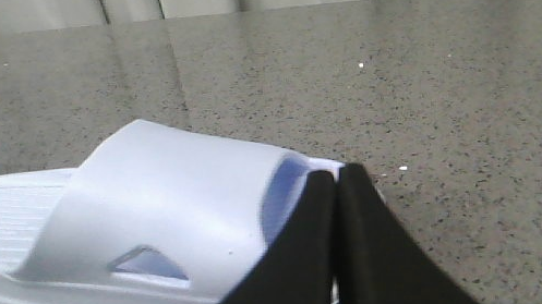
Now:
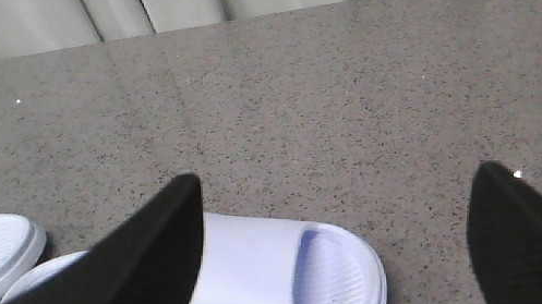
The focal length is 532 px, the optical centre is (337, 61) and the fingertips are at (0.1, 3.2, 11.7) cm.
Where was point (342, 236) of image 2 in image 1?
[335, 167]
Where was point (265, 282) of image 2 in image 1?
[230, 195]
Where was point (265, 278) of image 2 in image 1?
[231, 191]
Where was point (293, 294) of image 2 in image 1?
[263, 211]
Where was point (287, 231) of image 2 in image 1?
[266, 152]
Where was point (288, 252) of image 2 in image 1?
[263, 168]
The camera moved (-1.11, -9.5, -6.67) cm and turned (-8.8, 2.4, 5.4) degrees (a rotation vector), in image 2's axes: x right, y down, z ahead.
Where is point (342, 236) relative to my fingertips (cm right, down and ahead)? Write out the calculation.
In image 1: (335, 167)
Lens distortion: small
With the camera's turn undone = (335, 167) rotated by (8.8, -2.4, -5.4) degrees = (319, 85)
Shift in y = 85 - 236 = -151 px
Pixels from centre = 85 - 61 = 24 px
Depth = (focal length * move down - pixels from centre * move ahead) / shift = (532 * (-9.5) - 24 * (-6.67)) / (-151) = (-5054 - (-160.08)) / (-151) = -4893.92 / (-151) = 32.4 cm
Right of the camera = (x - centre x) * depth / focal length = (342 - 337) * 32.4 / 532 = 0.3 cm
Down from the camera = (y - centre y) * depth / focal length = (236 - 61) * 32.4 / 532 = 10.7 cm
Offset = (right, down, depth) - fingertips = (0.3, 10.7, 32.4) - (0.1, 3.2, 11.7) = (0.2, 7.5, 20.7) cm
Is that point where the fingertips would close? no
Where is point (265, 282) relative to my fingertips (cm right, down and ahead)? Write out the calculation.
In image 1: (230, 195)
Lens distortion: small
With the camera's turn undone = (230, 195) rotated by (8.8, -2.4, -5.4) degrees = (219, 122)
Shift in y = 122 - 282 = -160 px
Pixels from centre = 122 - 61 = 61 px
Depth = (focal length * move down - pixels from centre * move ahead) / shift = (532 * (-9.5) - 61 * (-6.67)) / (-160) = (-5054 - (-406.87)) / (-160) = -4647.13 / (-160) = 29.0 cm
Right of the camera = (x - centre x) * depth / focal length = (265 - 337) * 29.0 / 532 = -3.9 cm
Down from the camera = (y - centre y) * depth / focal length = (282 - 61) * 29.0 / 532 = 12.0 cm
Offset = (right, down, depth) - fingertips = (-3.9, 12.0, 29.0) - (0.1, 3.2, 11.7) = (-4.0, 8.8, 17.3) cm
Is that point where the fingertips would close? no
